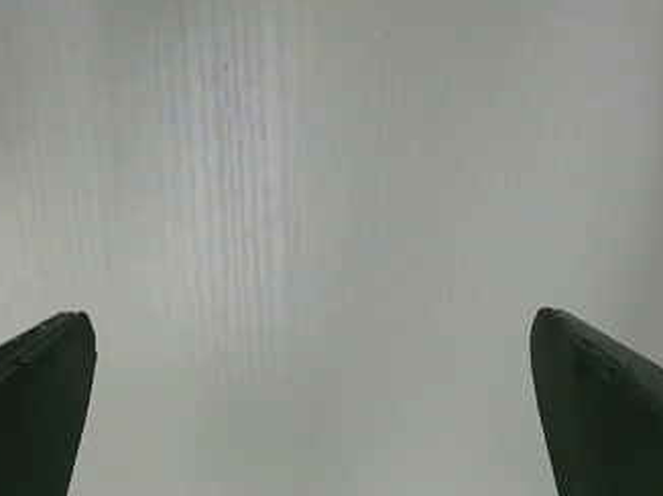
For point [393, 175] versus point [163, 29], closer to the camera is point [163, 29].
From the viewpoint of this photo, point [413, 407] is 14.2in away.
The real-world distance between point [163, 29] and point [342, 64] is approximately 2.7in.
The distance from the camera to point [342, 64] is 11.5in.
